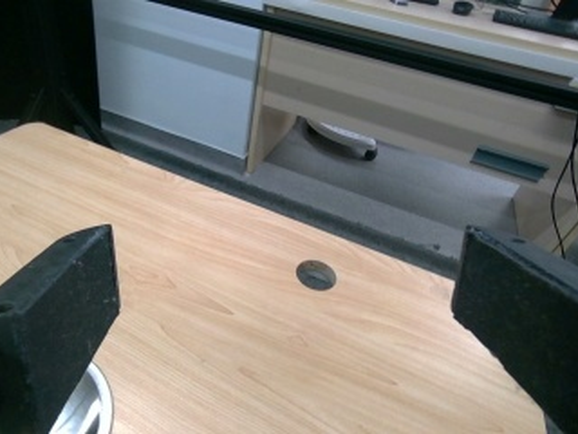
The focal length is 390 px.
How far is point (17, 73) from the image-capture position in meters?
1.552

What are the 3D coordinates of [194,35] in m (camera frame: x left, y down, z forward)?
(0.356, -0.681, 1.439)

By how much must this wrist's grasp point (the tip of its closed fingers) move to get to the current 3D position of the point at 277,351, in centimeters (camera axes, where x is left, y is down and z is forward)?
(1.1, 12.8, 28.0)

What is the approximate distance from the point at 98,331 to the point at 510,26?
4.721 ft

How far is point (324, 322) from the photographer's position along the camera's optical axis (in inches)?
17.02

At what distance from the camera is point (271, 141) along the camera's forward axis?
186.3 centimetres

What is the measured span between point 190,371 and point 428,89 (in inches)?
48.24

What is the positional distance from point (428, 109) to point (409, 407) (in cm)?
115.5

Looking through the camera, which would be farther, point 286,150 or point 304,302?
point 286,150

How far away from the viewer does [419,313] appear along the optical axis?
0.471 m

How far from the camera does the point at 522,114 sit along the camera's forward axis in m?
1.259

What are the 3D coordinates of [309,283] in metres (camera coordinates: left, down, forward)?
(-0.024, 0.079, 0.474)

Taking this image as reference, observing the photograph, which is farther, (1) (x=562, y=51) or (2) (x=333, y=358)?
(1) (x=562, y=51)

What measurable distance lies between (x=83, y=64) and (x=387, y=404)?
1.472 metres

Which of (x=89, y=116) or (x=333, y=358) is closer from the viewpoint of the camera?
(x=333, y=358)

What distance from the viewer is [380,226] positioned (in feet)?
5.235

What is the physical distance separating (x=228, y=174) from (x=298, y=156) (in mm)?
397

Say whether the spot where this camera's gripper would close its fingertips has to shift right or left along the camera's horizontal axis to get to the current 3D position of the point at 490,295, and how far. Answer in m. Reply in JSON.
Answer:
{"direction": "right", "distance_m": 0.045}

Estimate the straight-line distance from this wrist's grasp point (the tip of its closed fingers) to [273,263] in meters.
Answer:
0.379

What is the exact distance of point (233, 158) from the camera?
1.695 metres

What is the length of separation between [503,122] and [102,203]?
123.4cm

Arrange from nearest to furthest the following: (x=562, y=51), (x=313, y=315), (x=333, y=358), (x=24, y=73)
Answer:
1. (x=333, y=358)
2. (x=313, y=315)
3. (x=562, y=51)
4. (x=24, y=73)

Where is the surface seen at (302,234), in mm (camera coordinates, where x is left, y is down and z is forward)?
(-17, 23, 541)

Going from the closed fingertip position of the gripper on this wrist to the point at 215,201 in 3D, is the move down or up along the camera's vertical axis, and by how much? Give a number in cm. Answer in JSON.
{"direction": "up", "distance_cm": 2.9}

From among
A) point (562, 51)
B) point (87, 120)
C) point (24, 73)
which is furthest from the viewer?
point (24, 73)

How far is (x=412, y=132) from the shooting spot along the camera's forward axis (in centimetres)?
140.2

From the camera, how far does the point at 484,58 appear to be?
1.159 m
